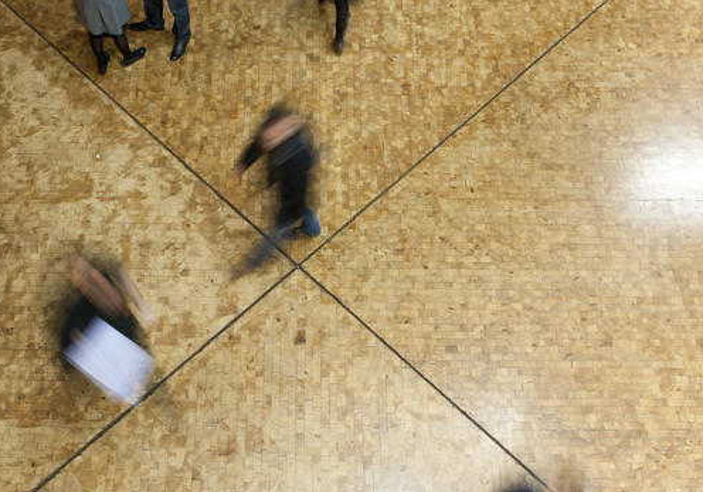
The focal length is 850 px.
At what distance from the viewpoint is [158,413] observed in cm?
513

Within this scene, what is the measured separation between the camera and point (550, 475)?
5.10 m

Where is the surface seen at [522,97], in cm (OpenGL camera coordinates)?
(127, 111, -643)

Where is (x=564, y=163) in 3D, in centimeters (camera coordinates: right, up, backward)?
(151, 59, -616)

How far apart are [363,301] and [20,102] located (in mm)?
2968

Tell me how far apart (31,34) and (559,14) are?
4.17 m

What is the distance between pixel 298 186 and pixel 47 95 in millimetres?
2339

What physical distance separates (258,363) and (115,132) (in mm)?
2080

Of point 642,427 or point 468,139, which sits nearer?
point 642,427

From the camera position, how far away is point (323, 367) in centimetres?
531

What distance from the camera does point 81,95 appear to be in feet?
20.5

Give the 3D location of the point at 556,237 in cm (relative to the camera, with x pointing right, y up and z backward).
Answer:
(137, 6, -586)

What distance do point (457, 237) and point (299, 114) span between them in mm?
1476

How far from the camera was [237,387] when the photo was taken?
522 cm

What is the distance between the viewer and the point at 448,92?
6426 mm

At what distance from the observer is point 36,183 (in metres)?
5.84

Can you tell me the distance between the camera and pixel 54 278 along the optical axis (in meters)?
5.49

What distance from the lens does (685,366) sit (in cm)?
547

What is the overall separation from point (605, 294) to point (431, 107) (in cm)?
183
